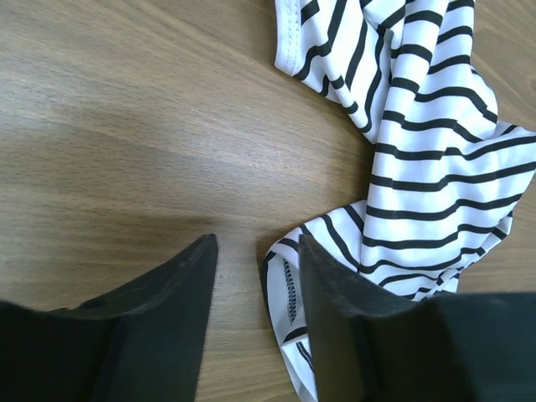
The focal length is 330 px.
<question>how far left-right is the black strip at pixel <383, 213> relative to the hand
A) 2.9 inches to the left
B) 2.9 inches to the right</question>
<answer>B) 2.9 inches to the right</answer>
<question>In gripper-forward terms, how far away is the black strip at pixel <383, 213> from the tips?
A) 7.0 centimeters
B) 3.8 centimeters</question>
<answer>B) 3.8 centimeters</answer>
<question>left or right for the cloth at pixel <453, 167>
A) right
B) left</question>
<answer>A) right</answer>
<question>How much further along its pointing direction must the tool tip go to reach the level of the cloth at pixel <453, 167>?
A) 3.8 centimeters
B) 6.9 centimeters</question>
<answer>B) 6.9 centimeters</answer>
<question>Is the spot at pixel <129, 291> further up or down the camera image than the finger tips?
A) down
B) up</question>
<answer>A) down</answer>
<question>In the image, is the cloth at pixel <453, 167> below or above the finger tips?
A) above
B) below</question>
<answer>A) above</answer>
